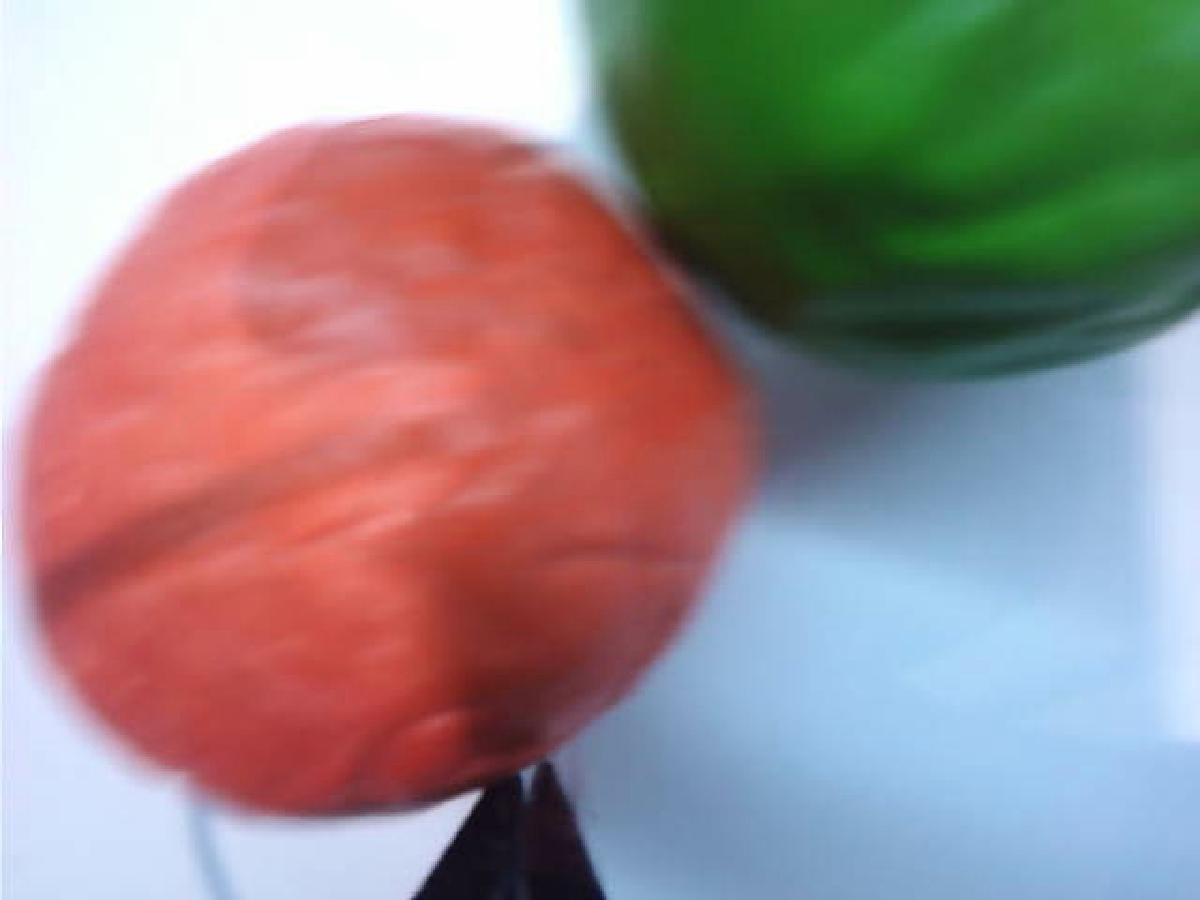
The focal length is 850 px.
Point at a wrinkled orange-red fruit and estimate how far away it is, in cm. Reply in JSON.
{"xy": [389, 460], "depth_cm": 6.2}
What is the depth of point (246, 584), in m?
0.062
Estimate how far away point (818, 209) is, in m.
0.063
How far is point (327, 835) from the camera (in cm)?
14.4
